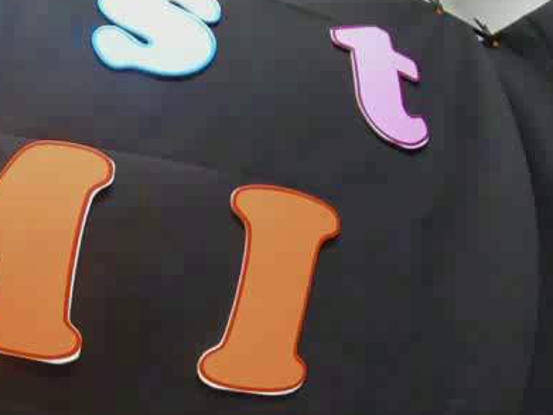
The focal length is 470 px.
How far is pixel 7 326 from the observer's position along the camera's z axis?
18.47 inches

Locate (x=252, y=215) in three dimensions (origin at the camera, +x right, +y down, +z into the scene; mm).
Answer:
(-34, 14, 634)

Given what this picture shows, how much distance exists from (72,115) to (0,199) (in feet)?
0.55

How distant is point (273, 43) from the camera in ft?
2.38

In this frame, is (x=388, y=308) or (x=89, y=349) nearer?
(x=89, y=349)

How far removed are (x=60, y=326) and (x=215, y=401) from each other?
0.798ft

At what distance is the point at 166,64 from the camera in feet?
2.13

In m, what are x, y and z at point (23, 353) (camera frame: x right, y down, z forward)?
(-0.306, 0.206, 0.471)

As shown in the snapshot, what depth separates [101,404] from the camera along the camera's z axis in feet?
1.65

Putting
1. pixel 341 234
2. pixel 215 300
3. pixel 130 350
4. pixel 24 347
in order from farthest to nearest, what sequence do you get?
1. pixel 341 234
2. pixel 215 300
3. pixel 130 350
4. pixel 24 347

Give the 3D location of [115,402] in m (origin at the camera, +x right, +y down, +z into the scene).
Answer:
(-0.193, 0.286, 0.511)

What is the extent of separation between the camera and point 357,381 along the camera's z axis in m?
0.66

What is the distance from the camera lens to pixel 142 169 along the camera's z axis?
589mm

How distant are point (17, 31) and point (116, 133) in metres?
0.26

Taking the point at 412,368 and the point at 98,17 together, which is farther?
the point at 412,368

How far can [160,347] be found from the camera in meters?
0.55

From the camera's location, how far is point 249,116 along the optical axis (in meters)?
0.67

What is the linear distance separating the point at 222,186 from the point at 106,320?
0.26 metres

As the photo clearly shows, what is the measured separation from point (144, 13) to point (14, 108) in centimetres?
28.2

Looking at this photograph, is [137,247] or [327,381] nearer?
[137,247]

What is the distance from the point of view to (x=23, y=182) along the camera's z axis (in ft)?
1.70

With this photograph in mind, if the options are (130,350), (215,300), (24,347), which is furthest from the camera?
(215,300)

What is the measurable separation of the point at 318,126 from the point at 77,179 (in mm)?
381
